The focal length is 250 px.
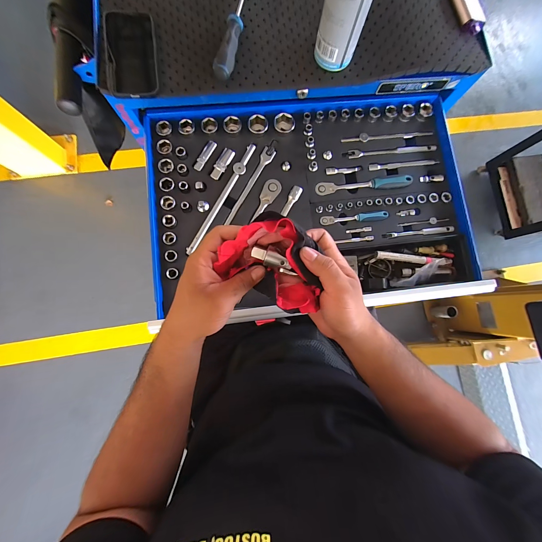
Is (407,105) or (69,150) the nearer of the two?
(407,105)

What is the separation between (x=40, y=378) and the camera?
54.43 inches

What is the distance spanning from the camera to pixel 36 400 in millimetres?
1372

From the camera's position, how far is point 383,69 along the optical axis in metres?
0.438

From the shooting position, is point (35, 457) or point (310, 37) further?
point (35, 457)

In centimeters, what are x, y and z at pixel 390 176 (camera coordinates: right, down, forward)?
(24.0, -19.0, 50.7)

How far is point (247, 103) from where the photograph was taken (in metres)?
0.506

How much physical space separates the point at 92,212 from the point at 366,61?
169.8cm

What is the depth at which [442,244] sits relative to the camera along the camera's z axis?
0.500m

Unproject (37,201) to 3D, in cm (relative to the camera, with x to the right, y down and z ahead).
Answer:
(-128.3, -38.4, 138.7)

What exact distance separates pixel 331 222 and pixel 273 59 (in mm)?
303

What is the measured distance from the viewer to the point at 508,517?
0.609 ft

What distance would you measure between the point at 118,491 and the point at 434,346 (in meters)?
1.327

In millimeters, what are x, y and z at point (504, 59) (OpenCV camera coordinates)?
(1657, -1495, 1788)

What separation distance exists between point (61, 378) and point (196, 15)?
5.853 ft

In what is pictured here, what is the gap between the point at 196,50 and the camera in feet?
1.445

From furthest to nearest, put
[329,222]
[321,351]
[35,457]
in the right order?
1. [35,457]
2. [329,222]
3. [321,351]

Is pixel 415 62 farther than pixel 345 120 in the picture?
No

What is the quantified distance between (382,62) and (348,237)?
304 millimetres

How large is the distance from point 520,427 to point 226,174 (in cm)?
201.5

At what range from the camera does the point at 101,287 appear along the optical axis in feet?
5.483

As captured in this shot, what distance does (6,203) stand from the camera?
131.3cm

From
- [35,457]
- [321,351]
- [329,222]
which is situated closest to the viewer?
[321,351]
